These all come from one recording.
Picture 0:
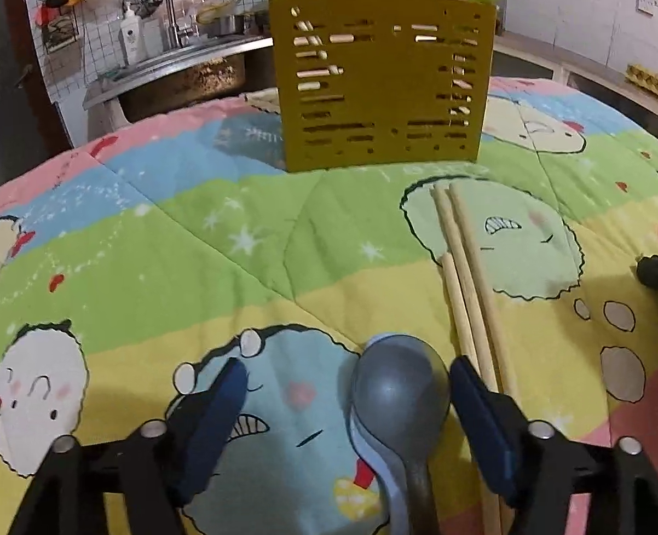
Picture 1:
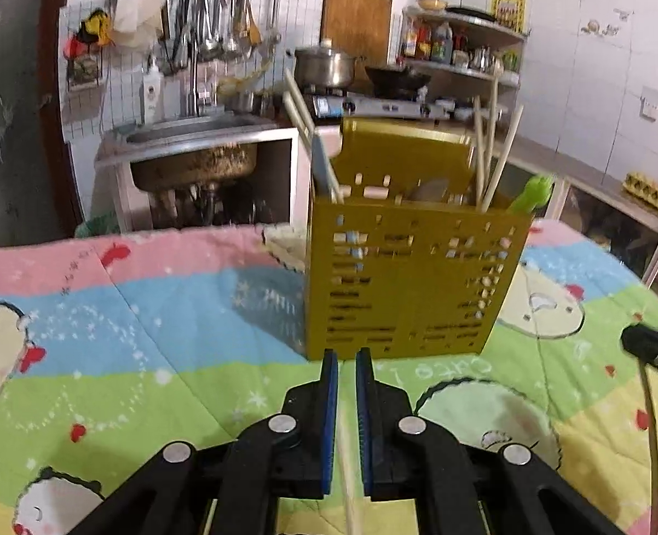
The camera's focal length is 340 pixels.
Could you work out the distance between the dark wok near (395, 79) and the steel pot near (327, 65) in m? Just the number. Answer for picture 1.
0.360
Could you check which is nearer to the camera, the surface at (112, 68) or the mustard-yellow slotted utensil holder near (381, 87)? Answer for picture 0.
mustard-yellow slotted utensil holder near (381, 87)
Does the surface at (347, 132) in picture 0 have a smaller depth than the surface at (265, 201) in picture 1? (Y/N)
Y
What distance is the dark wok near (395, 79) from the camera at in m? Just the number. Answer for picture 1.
1.313
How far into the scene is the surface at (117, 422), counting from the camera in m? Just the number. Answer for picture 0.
0.115
